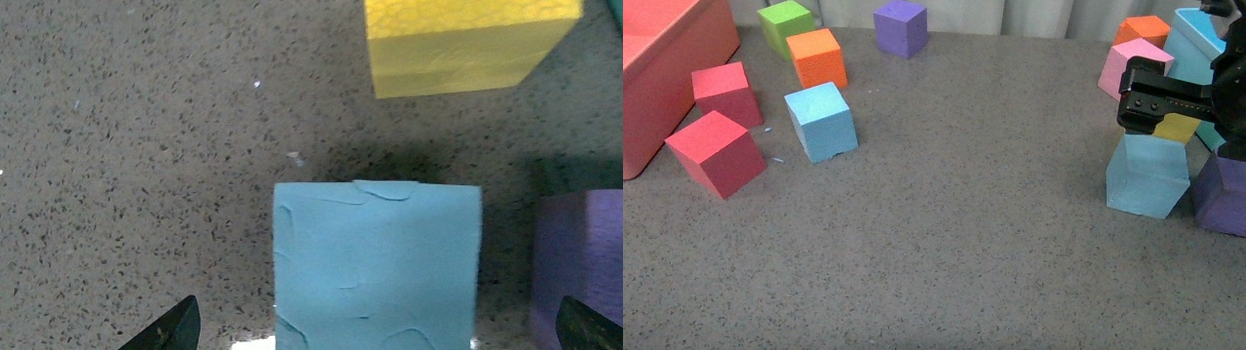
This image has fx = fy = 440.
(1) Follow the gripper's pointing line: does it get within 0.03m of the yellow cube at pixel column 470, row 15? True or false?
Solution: false
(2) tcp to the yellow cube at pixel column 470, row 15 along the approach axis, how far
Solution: around 0.051m
